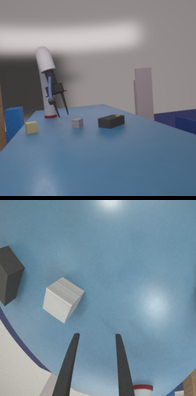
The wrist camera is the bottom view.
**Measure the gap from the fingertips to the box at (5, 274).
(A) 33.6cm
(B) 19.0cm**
B

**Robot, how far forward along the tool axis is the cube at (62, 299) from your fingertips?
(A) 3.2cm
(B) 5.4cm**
A

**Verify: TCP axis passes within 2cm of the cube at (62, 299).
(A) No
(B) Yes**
A

